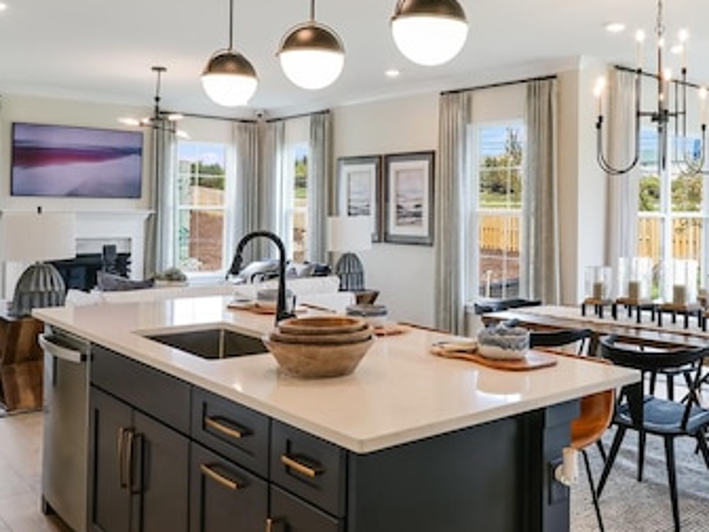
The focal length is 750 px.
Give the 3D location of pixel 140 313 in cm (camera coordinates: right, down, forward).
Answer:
(-96, 20, 361)

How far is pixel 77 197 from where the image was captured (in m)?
9.30

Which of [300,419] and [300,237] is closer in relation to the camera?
[300,419]

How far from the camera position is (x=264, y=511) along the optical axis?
2.03m

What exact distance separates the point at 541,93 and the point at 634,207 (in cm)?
134

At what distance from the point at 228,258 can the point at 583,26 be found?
656 cm

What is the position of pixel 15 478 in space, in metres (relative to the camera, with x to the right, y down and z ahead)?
(-1.70, 1.06, 4.19)

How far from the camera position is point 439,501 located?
1.87 m

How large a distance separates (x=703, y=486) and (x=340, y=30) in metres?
3.98

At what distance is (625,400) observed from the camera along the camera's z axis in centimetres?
363

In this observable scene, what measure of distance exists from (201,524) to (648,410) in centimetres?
221

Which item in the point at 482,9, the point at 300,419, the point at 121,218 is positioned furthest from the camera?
the point at 121,218

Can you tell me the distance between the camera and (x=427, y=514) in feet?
6.08

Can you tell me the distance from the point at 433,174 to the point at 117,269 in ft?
13.3

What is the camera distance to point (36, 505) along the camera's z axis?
150 inches

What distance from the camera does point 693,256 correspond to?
7.83 m

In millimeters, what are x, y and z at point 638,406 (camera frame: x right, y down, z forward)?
(1287, 635, 3335)

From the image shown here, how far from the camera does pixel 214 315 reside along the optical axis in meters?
3.46

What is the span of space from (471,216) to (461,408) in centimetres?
560

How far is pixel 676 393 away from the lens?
221 inches

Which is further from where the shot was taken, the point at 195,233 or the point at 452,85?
the point at 195,233

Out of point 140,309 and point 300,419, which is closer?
point 300,419

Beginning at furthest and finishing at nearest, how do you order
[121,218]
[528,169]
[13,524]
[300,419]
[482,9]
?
1. [121,218]
2. [528,169]
3. [482,9]
4. [13,524]
5. [300,419]
